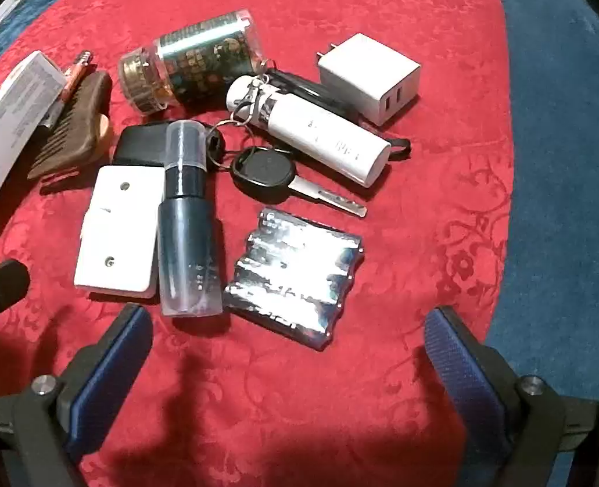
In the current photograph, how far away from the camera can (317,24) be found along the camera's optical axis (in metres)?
0.217

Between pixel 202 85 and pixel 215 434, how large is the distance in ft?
0.575

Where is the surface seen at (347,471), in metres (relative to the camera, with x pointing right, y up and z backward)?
(0.020, -0.093, -0.123)

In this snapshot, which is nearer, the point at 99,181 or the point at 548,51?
the point at 99,181

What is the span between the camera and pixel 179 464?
125 millimetres

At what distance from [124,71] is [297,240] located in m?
0.137

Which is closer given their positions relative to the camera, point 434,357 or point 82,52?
point 434,357

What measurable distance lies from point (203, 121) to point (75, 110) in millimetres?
88

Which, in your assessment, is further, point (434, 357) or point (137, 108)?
point (137, 108)

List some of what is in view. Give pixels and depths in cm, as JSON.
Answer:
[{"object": "battery pack", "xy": [296, 278], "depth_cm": 14.6}, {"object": "dark spray bottle", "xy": [189, 219], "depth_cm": 14.5}, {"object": "car key", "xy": [267, 176], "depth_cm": 16.7}, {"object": "white tube", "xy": [319, 132], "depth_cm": 16.0}, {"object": "white charger", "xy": [375, 77], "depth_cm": 17.0}]

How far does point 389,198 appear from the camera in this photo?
0.547ft

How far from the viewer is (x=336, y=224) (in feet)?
0.537

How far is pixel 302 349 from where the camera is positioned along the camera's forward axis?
0.472ft

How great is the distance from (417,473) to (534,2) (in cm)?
38.9

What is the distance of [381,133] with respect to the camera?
0.595ft

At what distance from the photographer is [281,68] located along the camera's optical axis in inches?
7.95

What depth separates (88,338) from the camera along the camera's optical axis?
0.145 metres

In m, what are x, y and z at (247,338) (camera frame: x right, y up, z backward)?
(-0.022, -0.040, -0.146)
